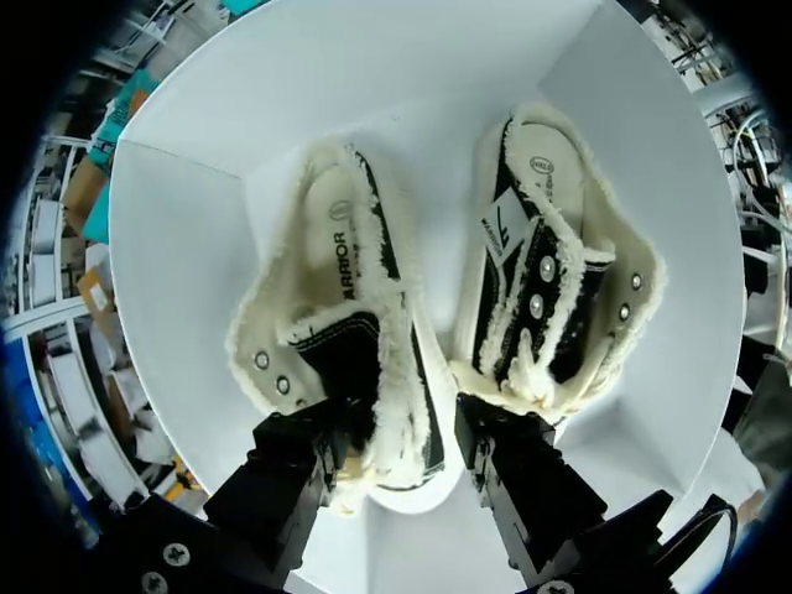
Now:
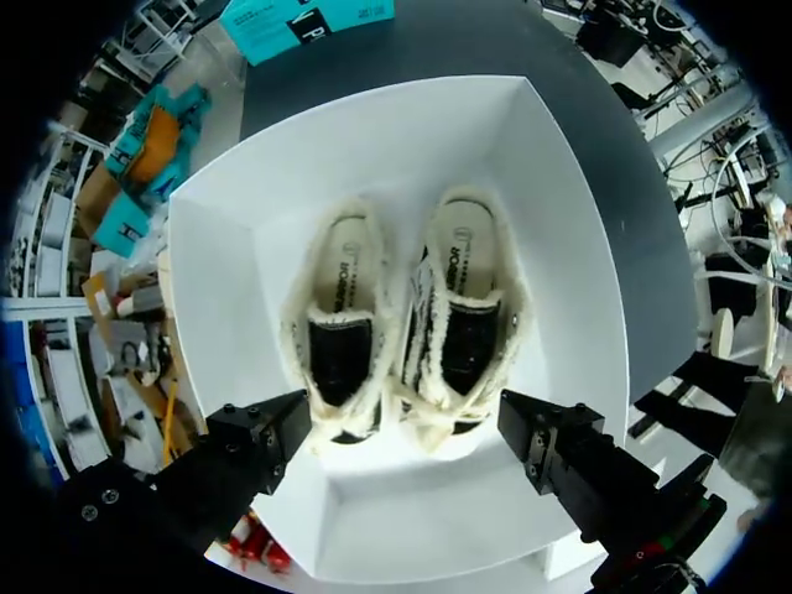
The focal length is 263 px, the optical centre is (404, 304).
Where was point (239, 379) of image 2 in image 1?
[229, 396]
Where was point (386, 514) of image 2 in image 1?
[440, 528]
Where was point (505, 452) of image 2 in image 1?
[576, 442]
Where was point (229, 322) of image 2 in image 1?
[206, 310]
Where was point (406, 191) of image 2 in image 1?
[452, 112]
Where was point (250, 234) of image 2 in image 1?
[237, 184]
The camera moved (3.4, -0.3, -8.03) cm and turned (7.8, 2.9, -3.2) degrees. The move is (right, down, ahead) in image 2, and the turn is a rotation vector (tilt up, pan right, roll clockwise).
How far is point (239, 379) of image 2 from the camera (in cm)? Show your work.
Match in image 1: (229, 396)
Lens distortion: too large to triangulate
Depth by eye ≈ 18.1 cm
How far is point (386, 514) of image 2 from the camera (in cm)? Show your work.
Match in image 1: (440, 528)
Lens distortion: too large to triangulate
Depth by eye ≈ 23.2 cm
